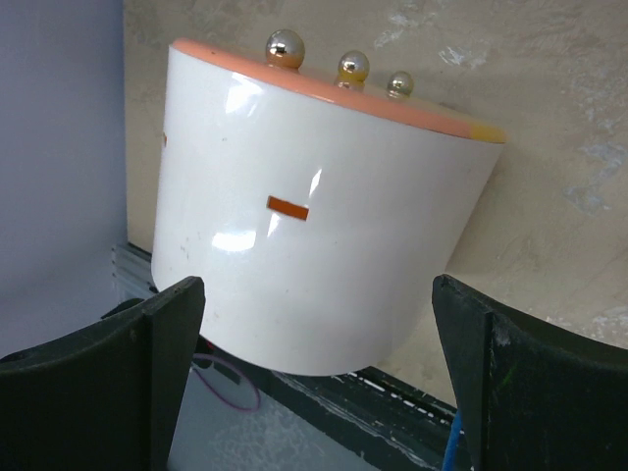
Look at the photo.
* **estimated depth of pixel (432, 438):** 43.9cm
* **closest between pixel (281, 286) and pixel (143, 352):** pixel (143, 352)
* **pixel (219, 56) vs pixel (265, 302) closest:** pixel (219, 56)
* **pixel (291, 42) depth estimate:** 21.8cm
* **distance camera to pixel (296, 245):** 20.7cm
